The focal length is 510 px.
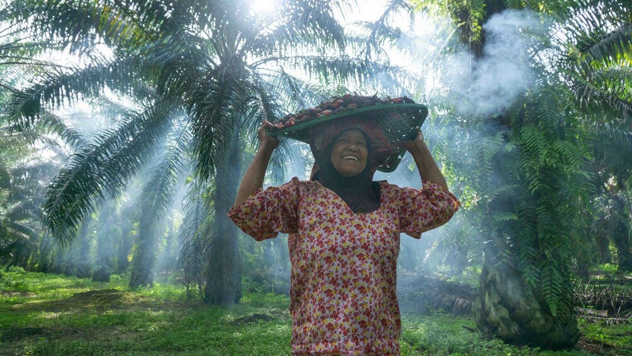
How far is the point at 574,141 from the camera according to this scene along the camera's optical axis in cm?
663

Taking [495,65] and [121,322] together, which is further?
[121,322]

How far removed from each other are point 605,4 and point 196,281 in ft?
33.8

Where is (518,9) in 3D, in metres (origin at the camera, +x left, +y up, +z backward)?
(-2.80, 2.33, -7.00)

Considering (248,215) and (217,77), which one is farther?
(217,77)

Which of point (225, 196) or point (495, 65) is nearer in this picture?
point (495, 65)

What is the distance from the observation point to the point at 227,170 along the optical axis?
37.5ft

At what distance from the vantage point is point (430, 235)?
1280cm

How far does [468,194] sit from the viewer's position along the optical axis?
22.8ft

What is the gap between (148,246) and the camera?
55.4 ft

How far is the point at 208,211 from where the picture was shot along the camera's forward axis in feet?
39.2

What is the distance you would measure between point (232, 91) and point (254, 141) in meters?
1.70

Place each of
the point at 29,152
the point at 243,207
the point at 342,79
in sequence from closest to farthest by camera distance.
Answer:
the point at 243,207 → the point at 342,79 → the point at 29,152

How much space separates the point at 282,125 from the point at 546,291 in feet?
16.8

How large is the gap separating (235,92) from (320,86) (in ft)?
11.5

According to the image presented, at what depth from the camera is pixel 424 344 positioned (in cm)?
715

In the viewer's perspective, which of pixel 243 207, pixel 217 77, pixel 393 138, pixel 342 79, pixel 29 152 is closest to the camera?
pixel 243 207

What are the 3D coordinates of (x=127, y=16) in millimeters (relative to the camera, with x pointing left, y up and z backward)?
(2944, 2526, -7895)

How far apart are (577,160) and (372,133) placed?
4433mm

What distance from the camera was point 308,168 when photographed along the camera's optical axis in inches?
527

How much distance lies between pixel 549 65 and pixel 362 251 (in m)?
5.74

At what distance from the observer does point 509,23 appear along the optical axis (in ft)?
22.8

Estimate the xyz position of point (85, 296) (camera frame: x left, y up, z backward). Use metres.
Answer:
(6.91, -3.56, -15.20)
